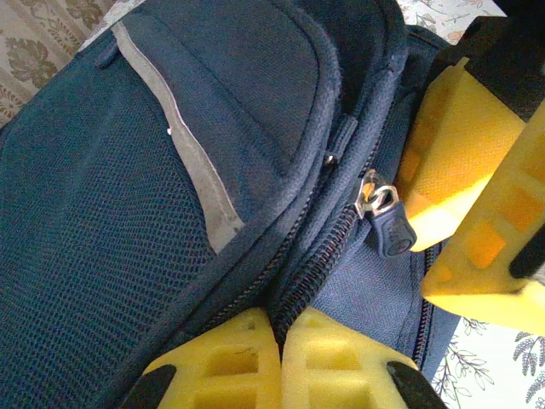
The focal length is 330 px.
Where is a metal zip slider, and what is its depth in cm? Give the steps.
Position in the image: (377, 200)
Edges: (370, 219), (402, 203)
Apparent size = √((402 − 370)² + (219 − 203)²) = 36 px
Real size ≈ 1.0 cm
Depth = focal length × real size ÷ apparent size = 330 × 1.0 ÷ 36 = 9.2 cm
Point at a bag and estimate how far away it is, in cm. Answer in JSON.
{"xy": [180, 172], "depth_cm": 11.3}
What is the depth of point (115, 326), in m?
0.098
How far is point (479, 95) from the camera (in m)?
0.102
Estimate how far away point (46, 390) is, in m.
0.098
